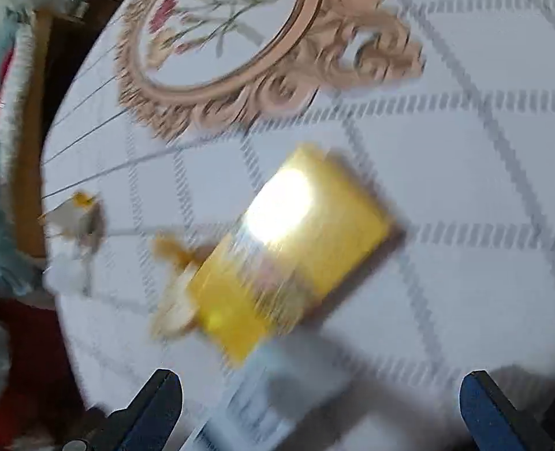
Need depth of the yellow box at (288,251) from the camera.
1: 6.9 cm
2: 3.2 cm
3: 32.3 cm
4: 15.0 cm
4
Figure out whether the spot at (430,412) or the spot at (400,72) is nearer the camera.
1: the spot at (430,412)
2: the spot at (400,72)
1
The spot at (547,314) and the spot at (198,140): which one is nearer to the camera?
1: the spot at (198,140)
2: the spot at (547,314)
2
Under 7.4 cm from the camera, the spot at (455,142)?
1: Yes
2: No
2
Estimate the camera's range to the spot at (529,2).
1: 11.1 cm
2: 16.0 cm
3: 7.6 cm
1
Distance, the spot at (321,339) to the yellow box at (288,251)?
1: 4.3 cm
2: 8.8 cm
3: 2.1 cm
1
